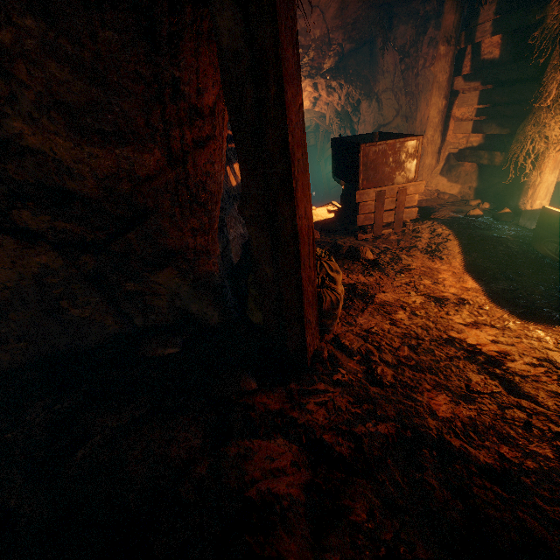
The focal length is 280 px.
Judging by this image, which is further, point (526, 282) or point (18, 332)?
point (526, 282)

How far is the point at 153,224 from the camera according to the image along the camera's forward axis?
247cm

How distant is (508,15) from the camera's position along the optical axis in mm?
4547

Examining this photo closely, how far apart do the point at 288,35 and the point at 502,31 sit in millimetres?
5699

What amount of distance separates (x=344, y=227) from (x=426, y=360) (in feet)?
12.2

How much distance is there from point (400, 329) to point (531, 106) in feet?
15.1

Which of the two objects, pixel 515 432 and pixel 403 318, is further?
pixel 403 318

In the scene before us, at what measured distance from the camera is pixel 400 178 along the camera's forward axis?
4.64m

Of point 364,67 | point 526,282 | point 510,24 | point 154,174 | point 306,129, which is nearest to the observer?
point 154,174

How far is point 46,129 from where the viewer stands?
189 cm

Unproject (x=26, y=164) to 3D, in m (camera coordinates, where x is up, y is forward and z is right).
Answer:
(0.84, 2.03, -1.84)

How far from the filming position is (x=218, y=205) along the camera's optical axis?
295 cm

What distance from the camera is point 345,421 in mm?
2092

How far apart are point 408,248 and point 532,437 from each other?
3058 millimetres

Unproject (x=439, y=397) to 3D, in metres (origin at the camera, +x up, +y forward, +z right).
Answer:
(-0.89, 2.11, 1.20)

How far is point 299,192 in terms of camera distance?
5.92ft

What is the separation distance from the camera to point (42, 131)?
190 centimetres

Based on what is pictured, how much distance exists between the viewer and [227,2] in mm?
1456

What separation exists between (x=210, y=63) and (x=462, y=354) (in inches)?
124

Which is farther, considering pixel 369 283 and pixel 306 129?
pixel 306 129

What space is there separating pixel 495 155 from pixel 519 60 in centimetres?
147

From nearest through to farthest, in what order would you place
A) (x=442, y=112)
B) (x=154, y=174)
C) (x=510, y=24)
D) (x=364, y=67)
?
(x=154, y=174) < (x=510, y=24) < (x=442, y=112) < (x=364, y=67)

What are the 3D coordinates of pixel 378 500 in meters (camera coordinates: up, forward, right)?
(-1.33, 1.69, 0.59)
